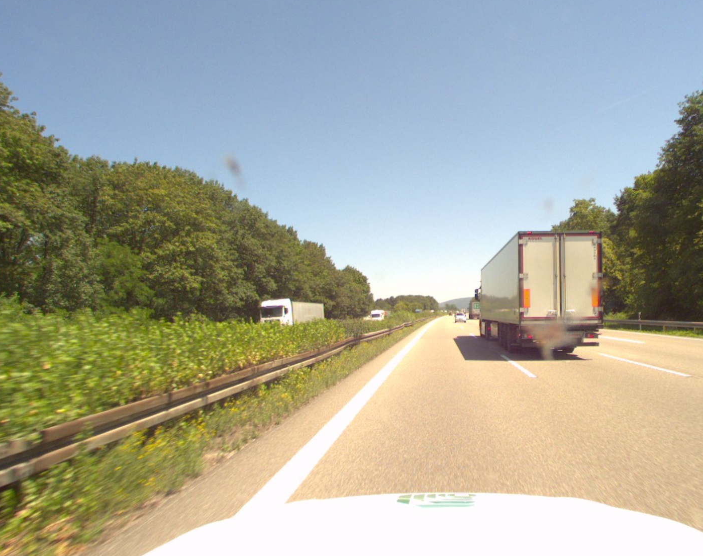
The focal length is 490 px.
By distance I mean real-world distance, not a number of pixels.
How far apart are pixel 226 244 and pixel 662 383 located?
211 feet

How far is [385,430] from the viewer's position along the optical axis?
6.22m

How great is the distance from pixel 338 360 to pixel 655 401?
825cm

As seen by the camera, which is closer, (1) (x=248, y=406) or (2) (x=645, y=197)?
(1) (x=248, y=406)

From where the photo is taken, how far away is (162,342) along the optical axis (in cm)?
605

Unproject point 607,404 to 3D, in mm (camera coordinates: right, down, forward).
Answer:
(4177, 2022, 7267)

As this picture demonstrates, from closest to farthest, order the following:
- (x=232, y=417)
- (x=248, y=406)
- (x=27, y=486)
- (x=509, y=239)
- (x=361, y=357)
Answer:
1. (x=27, y=486)
2. (x=232, y=417)
3. (x=248, y=406)
4. (x=509, y=239)
5. (x=361, y=357)

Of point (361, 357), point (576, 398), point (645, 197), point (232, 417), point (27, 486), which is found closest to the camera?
point (27, 486)

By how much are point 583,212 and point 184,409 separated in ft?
222

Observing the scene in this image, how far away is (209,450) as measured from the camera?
18.0 ft

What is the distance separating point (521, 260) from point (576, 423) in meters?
8.70

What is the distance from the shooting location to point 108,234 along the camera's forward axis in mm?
59146

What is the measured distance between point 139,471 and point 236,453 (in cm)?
128

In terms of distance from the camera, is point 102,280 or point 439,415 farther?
point 102,280

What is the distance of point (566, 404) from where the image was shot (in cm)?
734

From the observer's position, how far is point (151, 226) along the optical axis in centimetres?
5637

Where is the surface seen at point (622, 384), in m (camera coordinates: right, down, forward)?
(5.65, 2.17, 9.26)

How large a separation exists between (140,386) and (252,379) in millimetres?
2468

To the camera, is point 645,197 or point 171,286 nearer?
point 645,197

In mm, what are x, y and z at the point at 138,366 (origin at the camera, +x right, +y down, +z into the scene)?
(-2146, 921, 5452)

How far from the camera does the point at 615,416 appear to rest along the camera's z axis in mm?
6320

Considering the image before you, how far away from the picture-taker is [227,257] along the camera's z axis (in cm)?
6579

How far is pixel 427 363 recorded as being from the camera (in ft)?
47.1
